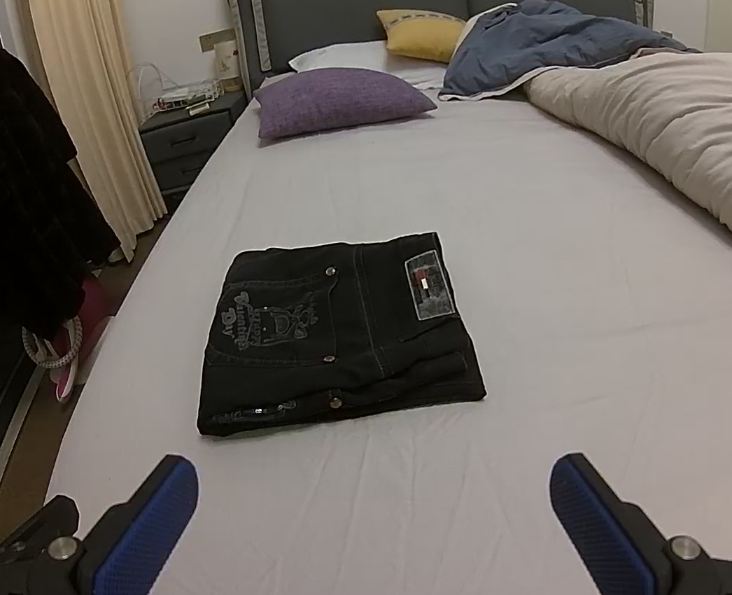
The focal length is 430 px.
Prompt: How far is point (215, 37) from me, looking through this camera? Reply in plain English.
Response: The camera is 180.0 centimeters from point (215, 37).

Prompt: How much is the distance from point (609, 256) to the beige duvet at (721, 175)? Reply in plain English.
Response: I get 32.1 centimeters.

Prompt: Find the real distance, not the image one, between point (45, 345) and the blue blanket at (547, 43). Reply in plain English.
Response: Around 192.3 centimeters, point to point.

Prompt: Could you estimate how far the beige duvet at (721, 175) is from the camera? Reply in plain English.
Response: 55.3 centimeters, roughly.

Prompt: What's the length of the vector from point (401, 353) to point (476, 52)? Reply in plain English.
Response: roughly 130.2 centimeters

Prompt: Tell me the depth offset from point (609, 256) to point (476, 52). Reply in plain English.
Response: 70.8 centimeters behind.

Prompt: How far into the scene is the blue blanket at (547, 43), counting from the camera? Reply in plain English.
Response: Maybe 116.7 centimeters.

